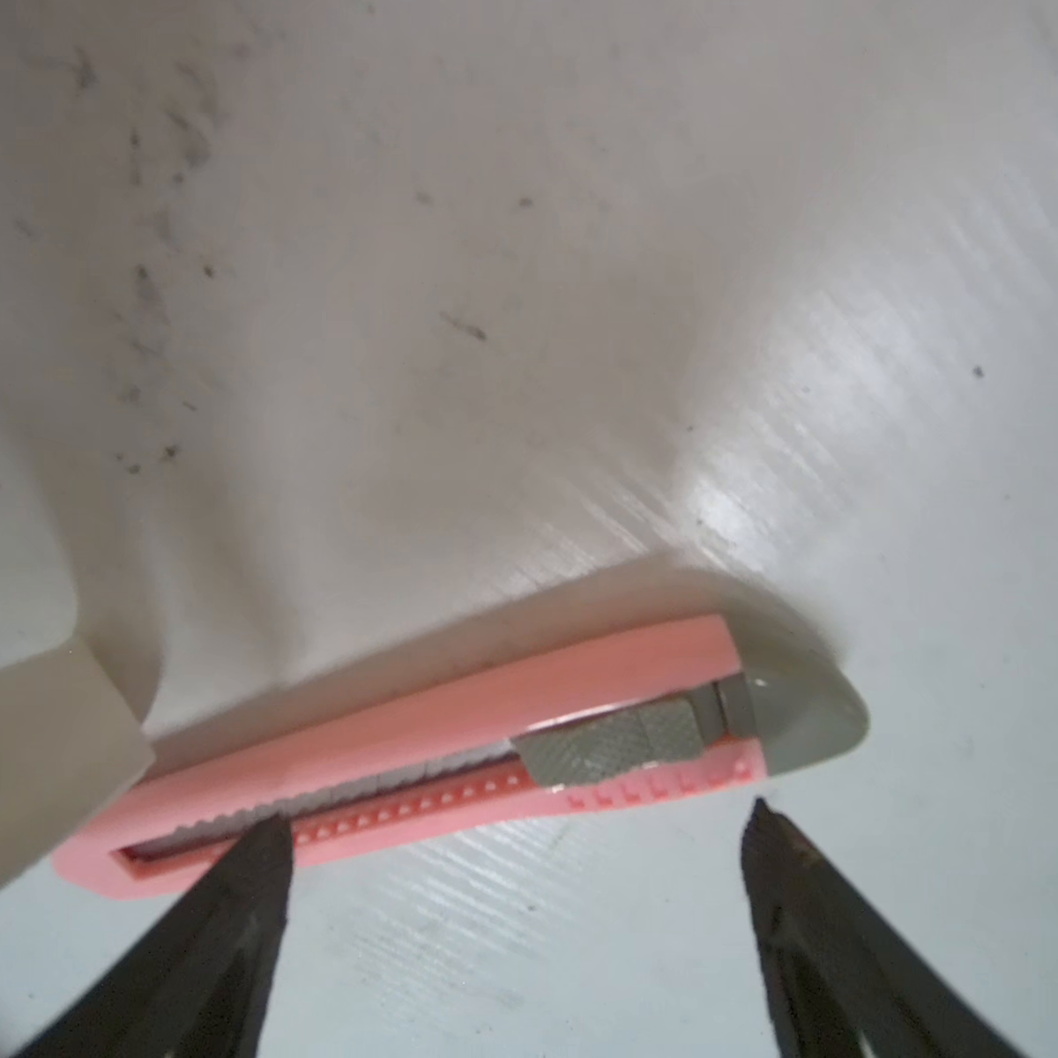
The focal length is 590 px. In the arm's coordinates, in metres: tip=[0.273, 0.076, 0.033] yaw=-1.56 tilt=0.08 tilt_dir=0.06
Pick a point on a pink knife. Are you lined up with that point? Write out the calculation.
Pink knife: pixel (428, 760)
Where the gripper would land: (510, 791)
Gap right in the image ≈ -0.016 m
Gap up in the image ≈ 0.002 m
Image right, in the arm's axes = (cos(yaw), sin(yaw)) = (cos(-1.56), sin(-1.56)) = (0.011, -1.000)
Image up, in the arm's axes = (-sin(yaw), cos(yaw)) = (1.000, 0.011)
Move = gap right × image right + gap up × image up = -0.016 × (0.011, -1.000) + 0.002 × (1.000, 0.011) = (0.002, 0.016) m
Goal = tip + move = (0.273, 0.076) + (0.002, 0.016) = (0.275, 0.092) m
Length of the move = √(0.002² + 0.016²) = 0.016 m
Lined up (within 0.02 m)? 0.016 < 0.02, so yes
